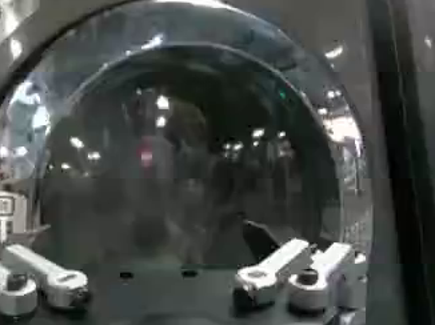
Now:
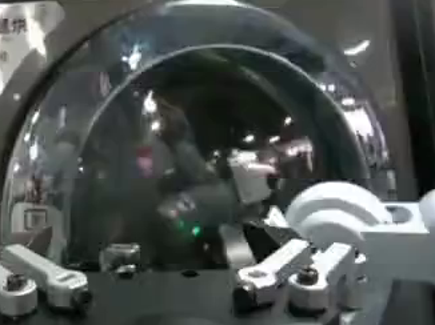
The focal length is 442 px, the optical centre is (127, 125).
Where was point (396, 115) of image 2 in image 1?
[371, 114]
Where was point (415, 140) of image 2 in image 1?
[389, 138]
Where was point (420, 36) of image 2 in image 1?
[395, 35]
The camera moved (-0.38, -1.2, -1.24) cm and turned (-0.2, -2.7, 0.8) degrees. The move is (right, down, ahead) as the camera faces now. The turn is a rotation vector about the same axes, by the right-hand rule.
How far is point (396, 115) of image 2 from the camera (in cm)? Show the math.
Match in image 1: (371, 114)
Lens distortion: small
Without the rotation = (371, 114) rotated by (0.2, 2.7, -0.8) degrees = (399, 108)
Parallax in y = 108 − 115 = -7 px, too small to triangulate
Depth by eye ≈ 66.1 cm
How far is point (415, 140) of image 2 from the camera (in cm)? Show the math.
Match in image 1: (389, 138)
Lens distortion: small
Without the rotation = (389, 138) rotated by (0.2, 2.7, -0.8) degrees = (418, 133)
Parallax in y = 133 − 140 = -7 px, too small to triangulate
Depth by eye ≈ 70.6 cm
